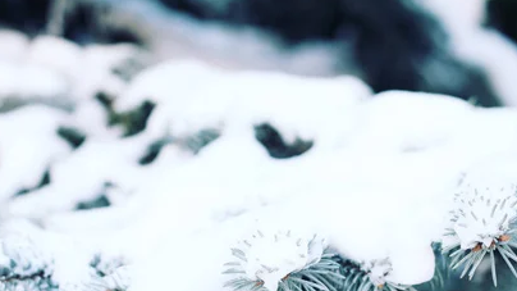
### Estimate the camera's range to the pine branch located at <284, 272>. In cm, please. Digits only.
29.9

